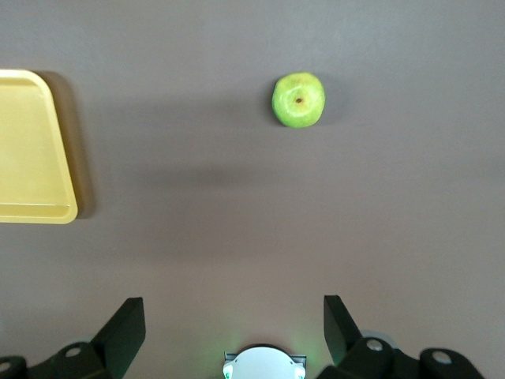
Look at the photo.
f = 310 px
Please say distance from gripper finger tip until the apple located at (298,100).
The distance from the fingertips to the apple located at (298,100) is 0.318 m.
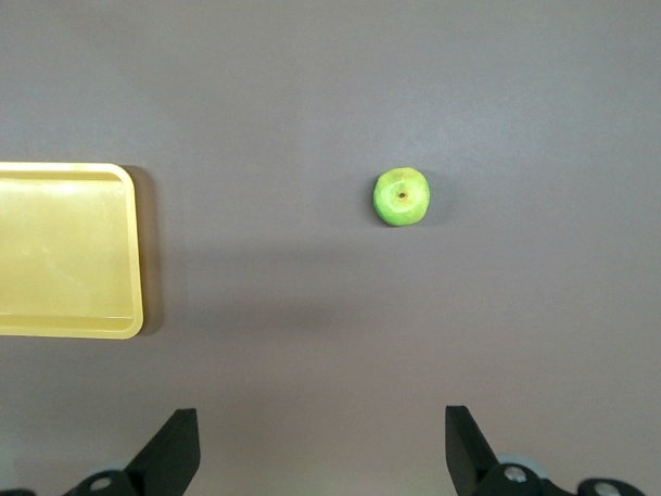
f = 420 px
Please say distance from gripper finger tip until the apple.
The distance from the fingertips to the apple is 0.409 m.
